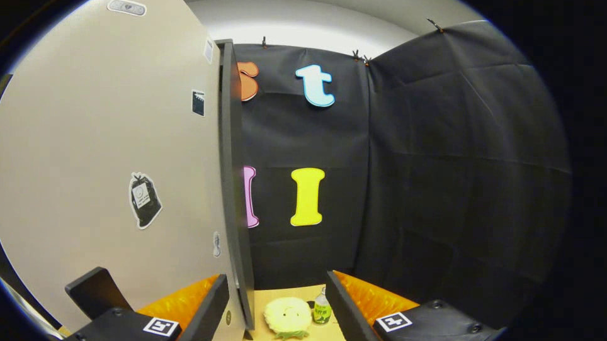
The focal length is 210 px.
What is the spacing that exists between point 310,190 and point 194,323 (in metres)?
0.875

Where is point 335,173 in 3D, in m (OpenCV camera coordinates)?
(0.153, 0.017, 0.961)

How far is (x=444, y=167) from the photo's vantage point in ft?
2.004

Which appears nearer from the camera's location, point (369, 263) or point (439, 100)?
point (439, 100)

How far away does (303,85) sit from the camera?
93.3cm

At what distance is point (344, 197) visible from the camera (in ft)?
3.179

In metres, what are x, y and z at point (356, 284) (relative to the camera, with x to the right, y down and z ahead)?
(0.037, 0.082, 0.111)

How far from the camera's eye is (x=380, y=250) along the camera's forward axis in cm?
84.6

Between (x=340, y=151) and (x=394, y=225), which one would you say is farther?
(x=340, y=151)

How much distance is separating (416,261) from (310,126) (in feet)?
2.647

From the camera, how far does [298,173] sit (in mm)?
919

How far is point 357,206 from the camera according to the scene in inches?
38.74

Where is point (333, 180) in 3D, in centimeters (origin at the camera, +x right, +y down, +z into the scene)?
(14.1, 5.4, 95.7)

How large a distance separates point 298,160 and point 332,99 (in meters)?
0.395

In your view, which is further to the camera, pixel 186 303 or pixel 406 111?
pixel 406 111

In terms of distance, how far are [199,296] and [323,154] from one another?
34.97 inches

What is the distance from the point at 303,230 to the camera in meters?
0.921

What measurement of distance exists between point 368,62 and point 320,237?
1.102 metres

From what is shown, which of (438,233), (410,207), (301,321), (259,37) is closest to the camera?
(301,321)

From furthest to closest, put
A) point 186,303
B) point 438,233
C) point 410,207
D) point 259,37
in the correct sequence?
point 259,37 > point 410,207 > point 438,233 > point 186,303

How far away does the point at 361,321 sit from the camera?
0.069 m

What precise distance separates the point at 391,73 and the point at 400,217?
0.751 meters

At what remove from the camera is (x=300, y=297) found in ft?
2.150
